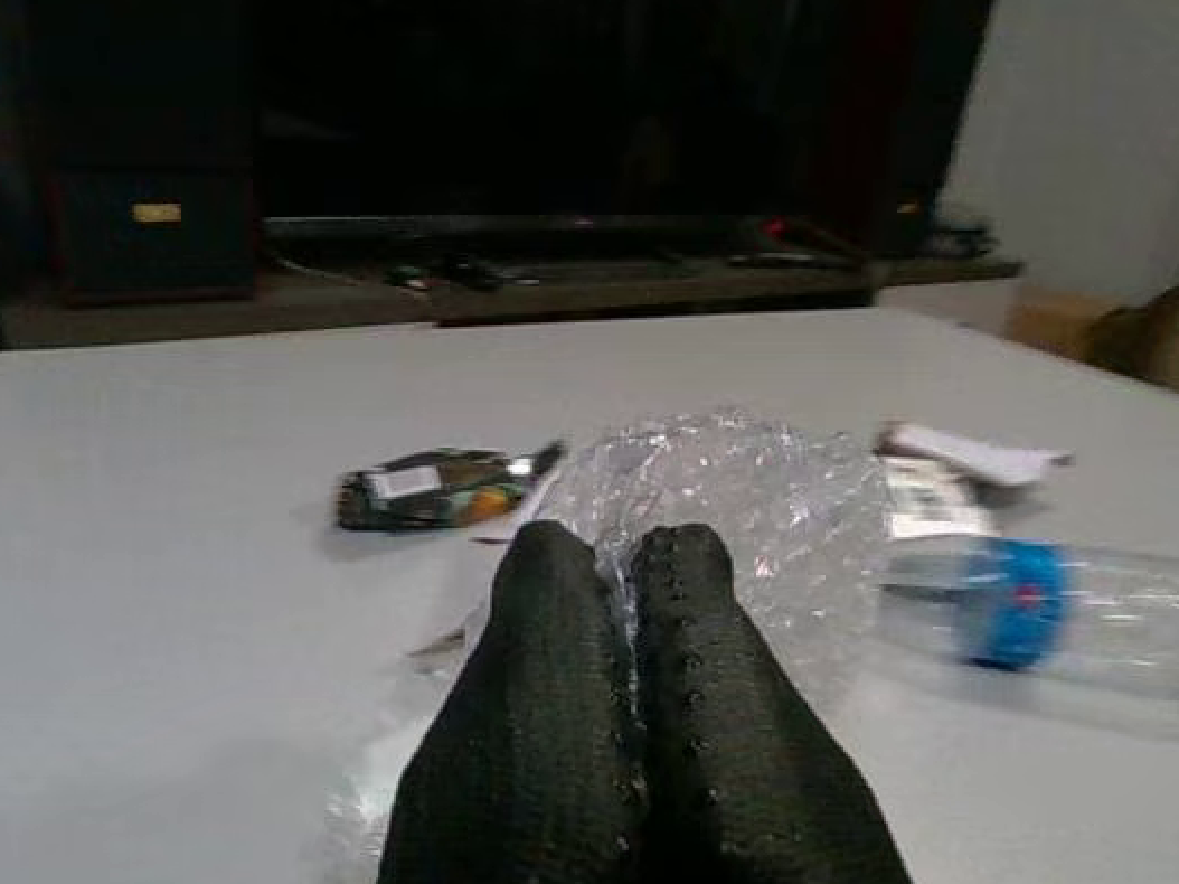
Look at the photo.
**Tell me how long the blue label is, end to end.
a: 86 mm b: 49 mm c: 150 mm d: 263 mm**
b

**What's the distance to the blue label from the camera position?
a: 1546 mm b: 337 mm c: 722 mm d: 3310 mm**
b

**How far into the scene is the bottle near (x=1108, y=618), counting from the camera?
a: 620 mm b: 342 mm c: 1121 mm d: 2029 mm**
b

